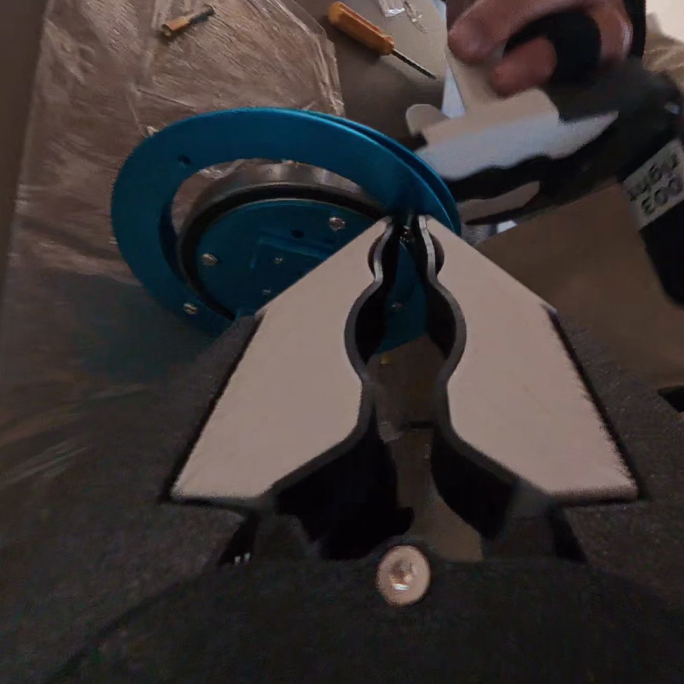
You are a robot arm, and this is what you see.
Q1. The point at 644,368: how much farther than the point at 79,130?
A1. 90 mm

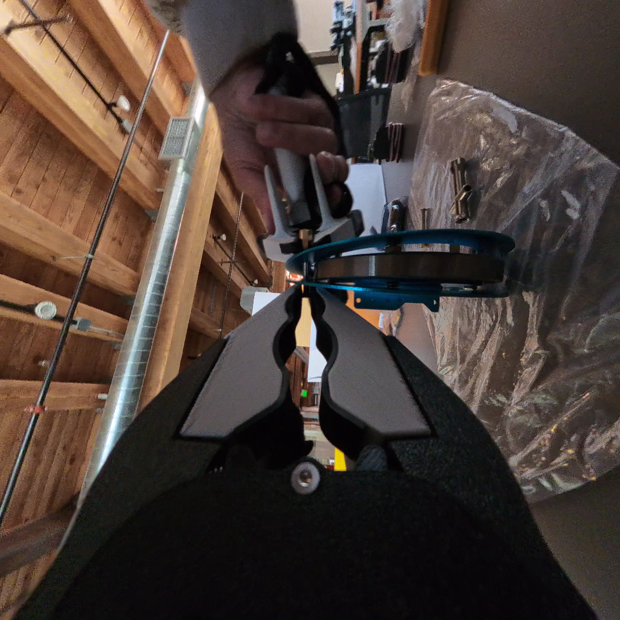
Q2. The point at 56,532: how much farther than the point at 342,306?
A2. 2005 mm

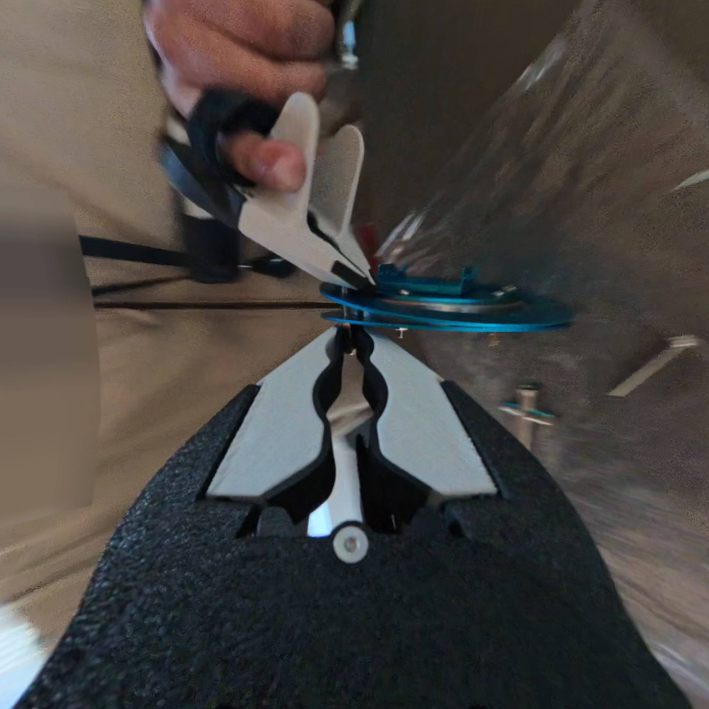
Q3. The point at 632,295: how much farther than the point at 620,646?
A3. 95 mm

